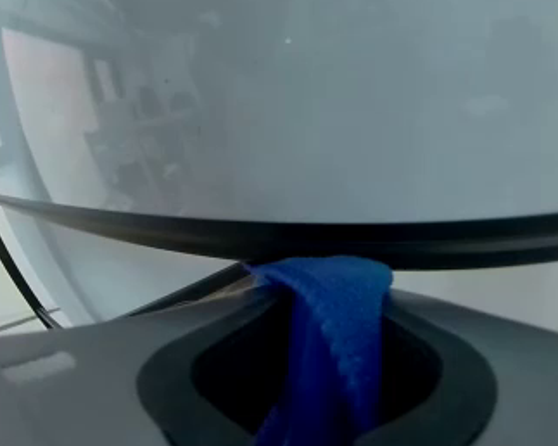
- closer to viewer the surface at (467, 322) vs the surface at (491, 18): The surface at (491, 18)
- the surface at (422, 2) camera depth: 4.7 centimeters
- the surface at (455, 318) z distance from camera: 7.2 centimeters
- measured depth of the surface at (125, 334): 7.0 centimeters
